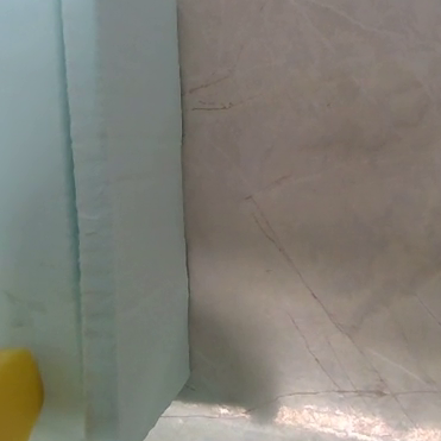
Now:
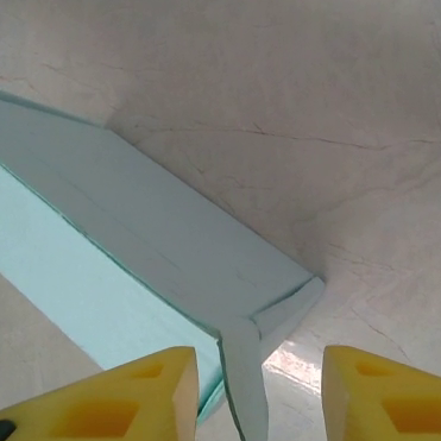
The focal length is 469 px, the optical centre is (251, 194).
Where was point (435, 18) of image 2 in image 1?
[251, 189]
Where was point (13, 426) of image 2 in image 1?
on the gripper
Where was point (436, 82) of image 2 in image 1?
[290, 295]
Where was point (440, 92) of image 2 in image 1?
[300, 309]
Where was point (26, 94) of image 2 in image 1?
out of view
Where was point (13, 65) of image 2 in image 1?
out of view
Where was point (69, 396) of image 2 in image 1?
on the gripper
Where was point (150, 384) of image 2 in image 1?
on the gripper
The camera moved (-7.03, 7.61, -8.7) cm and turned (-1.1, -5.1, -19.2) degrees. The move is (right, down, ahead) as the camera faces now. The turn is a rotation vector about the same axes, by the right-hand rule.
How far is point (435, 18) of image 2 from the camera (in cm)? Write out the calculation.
Same point in image 1: (251, 189)
Lens distortion: small
Corrected for the turn = (251, 189) rotated by (1.1, 5.1, 19.2) degrees = (295, 187)
Shift in y = 187 - 18 = 169 px
Pixels from centre = 187 - 194 = -7 px
Depth = (focal length * move down - pixels from centre * move ahead) / shift = (469 * 7.61 - (-7) * (-8.7)) / 169 = (3569.09 - 60.9) / 169 = 3508.19 / 169 = 20.8 cm
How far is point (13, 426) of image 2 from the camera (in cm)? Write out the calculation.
Same point in image 1: it moves with the camera, so can't triangulate
Depth: about 6.2 cm
